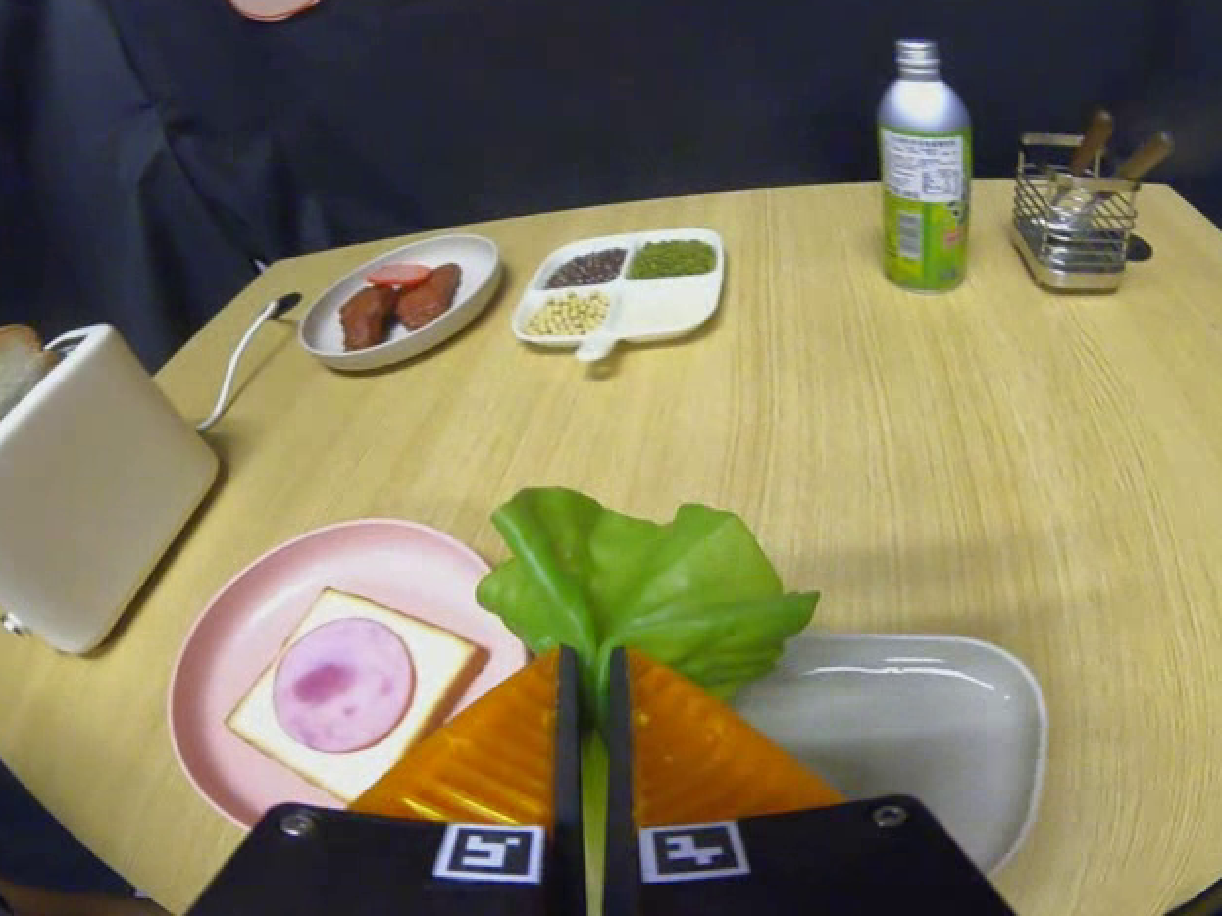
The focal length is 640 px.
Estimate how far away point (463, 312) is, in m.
0.52
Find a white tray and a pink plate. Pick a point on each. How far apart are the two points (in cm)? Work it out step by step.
White tray: pixel (661, 305), depth ≈ 45.5 cm
Pink plate: pixel (391, 559), depth ≈ 31.6 cm
Difference in the image plane ≈ 23.2 cm
Depth difference = 45.5 − 31.6 = 13.9 cm
Total distance = √(difference in the image plane² + depth difference²) = √(23.2² + 13.9²) = 27.0 cm
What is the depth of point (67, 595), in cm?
29.0
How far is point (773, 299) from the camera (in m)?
0.45
